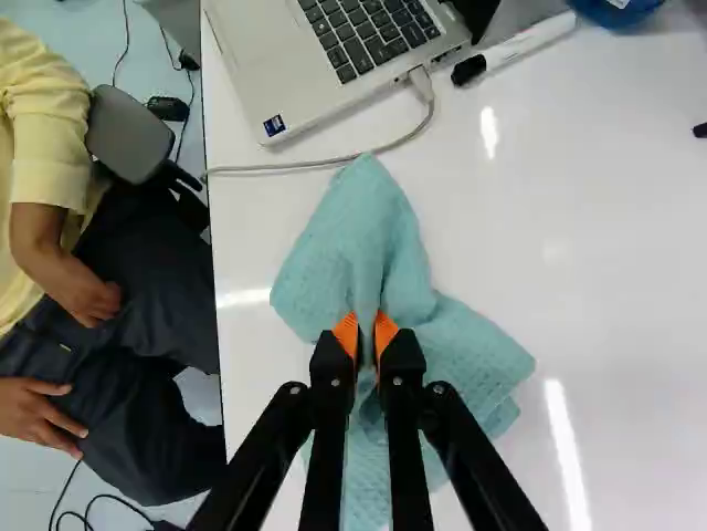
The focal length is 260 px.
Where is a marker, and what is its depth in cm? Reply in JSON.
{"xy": [548, 30], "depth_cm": 22.3}
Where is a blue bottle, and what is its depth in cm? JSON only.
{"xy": [608, 13], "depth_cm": 22.1}
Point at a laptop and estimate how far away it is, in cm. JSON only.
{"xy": [303, 60], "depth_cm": 25.0}
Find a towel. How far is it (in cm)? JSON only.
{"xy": [357, 260], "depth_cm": 18.3}
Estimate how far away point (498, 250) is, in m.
0.213
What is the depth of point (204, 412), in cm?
100.9
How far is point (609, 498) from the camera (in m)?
0.178
